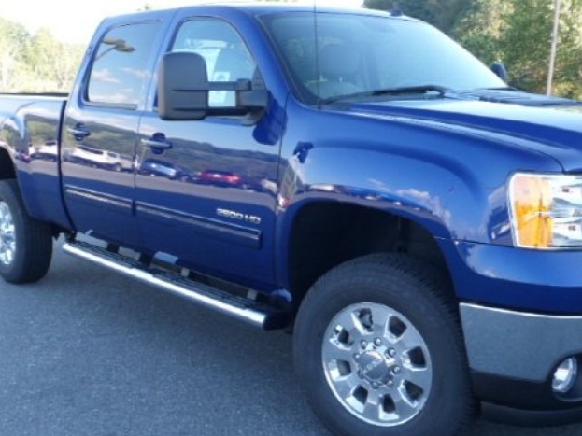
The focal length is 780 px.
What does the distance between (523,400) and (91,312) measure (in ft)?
11.4

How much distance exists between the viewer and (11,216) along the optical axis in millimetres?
5984

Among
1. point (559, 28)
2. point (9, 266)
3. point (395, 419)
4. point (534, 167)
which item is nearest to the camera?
point (534, 167)

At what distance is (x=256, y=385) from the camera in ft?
13.5

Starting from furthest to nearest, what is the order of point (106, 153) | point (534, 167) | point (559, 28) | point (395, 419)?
point (559, 28)
point (106, 153)
point (395, 419)
point (534, 167)

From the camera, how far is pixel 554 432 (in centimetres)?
355

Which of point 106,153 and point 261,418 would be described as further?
point 106,153

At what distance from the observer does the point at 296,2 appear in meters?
4.62

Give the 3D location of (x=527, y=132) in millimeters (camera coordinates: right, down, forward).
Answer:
(870, -316, 2893)

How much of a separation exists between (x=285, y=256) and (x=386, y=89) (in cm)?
102

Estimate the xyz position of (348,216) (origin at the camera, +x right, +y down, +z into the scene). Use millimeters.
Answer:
(265, -8, 3577)

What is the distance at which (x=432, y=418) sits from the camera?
3.03 metres

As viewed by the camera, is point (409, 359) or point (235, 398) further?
point (235, 398)

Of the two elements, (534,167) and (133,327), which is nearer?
(534,167)

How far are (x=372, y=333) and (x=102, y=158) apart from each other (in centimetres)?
225

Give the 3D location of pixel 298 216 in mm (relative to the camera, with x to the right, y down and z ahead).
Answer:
(33, -8, 3459)

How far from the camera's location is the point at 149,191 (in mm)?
4315

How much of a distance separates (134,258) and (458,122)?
2.53 metres

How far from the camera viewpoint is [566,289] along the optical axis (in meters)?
2.64

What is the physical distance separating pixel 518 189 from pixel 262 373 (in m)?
2.07

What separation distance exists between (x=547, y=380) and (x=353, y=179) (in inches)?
41.7

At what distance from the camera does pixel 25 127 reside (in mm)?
5529

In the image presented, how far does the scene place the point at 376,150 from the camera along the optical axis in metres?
3.10
